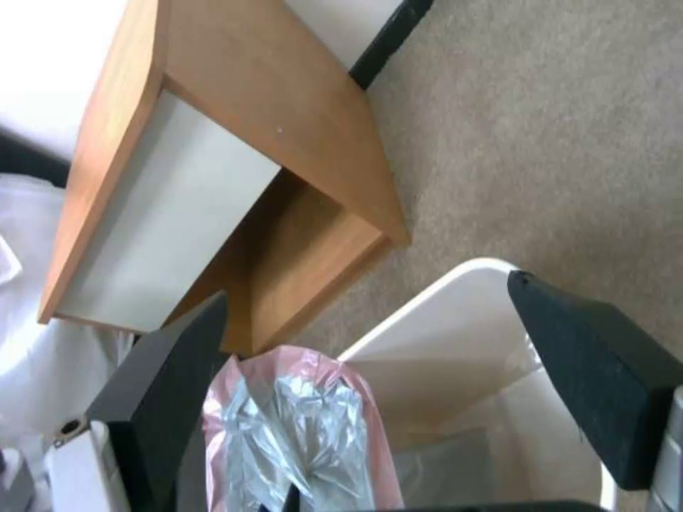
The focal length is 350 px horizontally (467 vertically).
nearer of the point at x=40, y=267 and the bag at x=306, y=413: The bag at x=306, y=413
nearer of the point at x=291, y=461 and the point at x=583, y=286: The point at x=291, y=461
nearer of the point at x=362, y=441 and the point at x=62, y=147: The point at x=362, y=441
